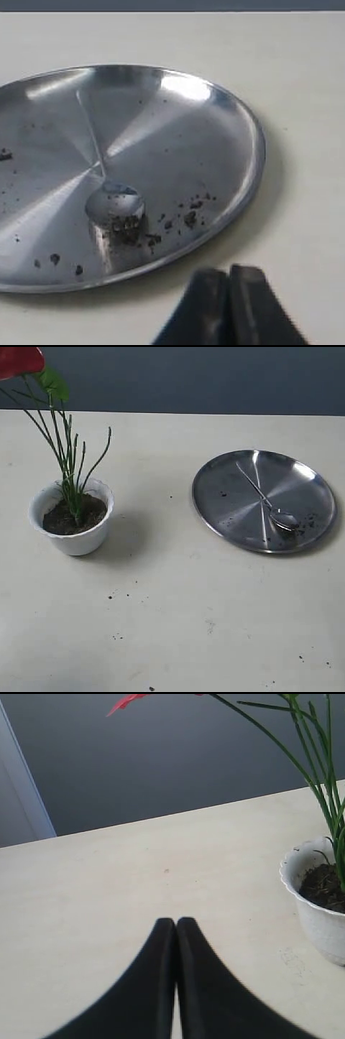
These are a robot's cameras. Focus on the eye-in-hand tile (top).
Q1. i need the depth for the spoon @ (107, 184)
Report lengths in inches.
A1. 16.2 in

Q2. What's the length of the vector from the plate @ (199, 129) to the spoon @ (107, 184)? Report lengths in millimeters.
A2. 89 mm

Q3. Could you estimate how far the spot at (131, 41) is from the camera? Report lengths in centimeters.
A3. 59.9 cm

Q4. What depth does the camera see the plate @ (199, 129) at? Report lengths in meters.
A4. 0.456 m

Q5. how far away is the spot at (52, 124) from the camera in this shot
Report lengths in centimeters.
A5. 48.2 cm

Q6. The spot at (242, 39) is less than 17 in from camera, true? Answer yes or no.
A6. no

